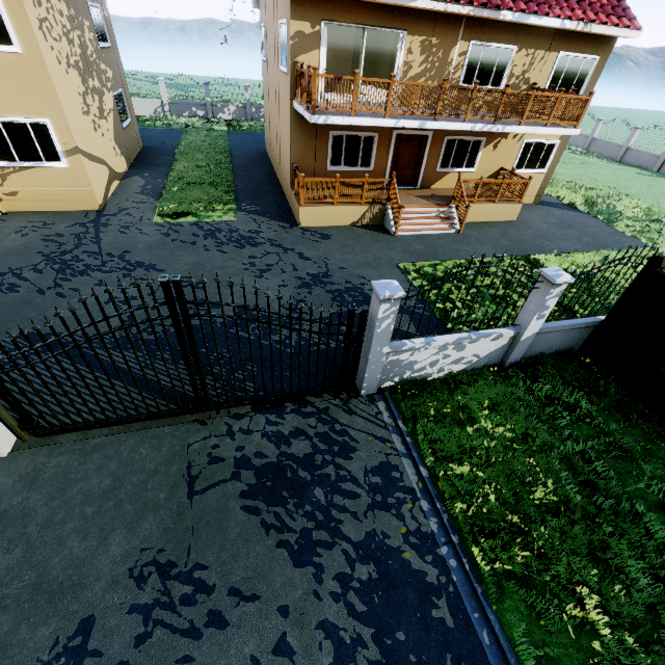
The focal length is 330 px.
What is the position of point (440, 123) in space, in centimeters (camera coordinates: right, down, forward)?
(345, -672, 1066)

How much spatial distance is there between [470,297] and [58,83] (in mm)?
14237

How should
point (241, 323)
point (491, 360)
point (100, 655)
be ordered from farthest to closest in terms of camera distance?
point (241, 323)
point (491, 360)
point (100, 655)

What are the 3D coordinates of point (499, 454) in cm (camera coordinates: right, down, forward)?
(294, 215, 586)

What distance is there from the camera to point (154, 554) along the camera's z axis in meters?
4.45

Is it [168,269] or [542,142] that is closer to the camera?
[168,269]

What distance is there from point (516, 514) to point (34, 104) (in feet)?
53.4

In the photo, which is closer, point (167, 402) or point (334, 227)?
point (167, 402)

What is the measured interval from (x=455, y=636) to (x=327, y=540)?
187cm

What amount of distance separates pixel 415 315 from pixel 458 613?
20.8ft

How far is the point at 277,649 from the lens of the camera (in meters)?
3.85

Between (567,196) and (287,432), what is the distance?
19.7m

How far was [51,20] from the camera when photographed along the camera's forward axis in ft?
33.8

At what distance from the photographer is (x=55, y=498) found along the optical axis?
4.88m

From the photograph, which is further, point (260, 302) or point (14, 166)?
point (14, 166)

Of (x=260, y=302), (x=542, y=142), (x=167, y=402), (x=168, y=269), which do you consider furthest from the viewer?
(x=542, y=142)

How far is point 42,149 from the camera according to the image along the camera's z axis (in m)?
10.9

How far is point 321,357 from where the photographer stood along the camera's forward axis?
24.8 ft

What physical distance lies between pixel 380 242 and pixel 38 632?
12.0 metres

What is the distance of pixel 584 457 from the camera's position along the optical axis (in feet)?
19.6

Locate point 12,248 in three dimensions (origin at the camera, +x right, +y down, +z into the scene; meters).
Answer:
(-9.58, -2.51, 9.97)

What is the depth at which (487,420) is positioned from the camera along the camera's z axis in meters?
6.28

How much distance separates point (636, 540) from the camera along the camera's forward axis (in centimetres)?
493
